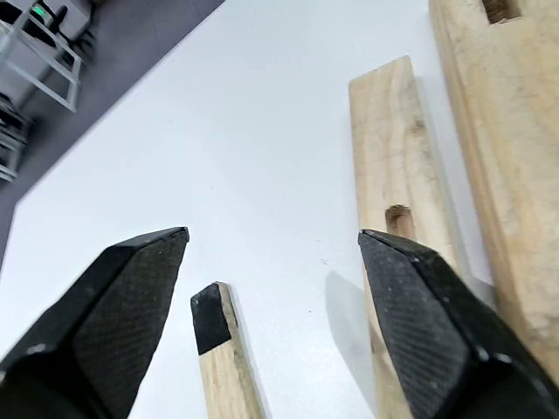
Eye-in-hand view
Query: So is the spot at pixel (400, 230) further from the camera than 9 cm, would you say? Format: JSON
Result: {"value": true}
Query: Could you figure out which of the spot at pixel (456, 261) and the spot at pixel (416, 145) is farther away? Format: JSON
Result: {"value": "spot at pixel (416, 145)"}
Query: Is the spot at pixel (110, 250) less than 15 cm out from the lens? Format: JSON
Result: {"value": true}
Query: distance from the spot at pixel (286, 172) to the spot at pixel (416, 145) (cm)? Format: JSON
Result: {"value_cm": 8.7}
